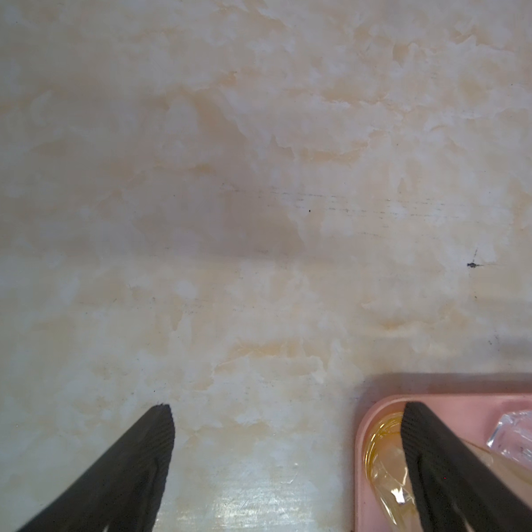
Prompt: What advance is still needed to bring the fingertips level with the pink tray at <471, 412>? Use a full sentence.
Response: Ignoring sideways offset, the pink tray at <471, 412> is ahead of the fingertips along the gripper's pointing direction by 87 mm.

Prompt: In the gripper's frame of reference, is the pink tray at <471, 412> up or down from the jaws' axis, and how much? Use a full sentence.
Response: For the arm to point straight at the pink tray at <471, 412>, its up/down shift in the gripper's own frame is 114 mm down.

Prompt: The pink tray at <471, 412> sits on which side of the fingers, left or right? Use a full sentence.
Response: The side of the gripper that the pink tray at <471, 412> is on is the right.

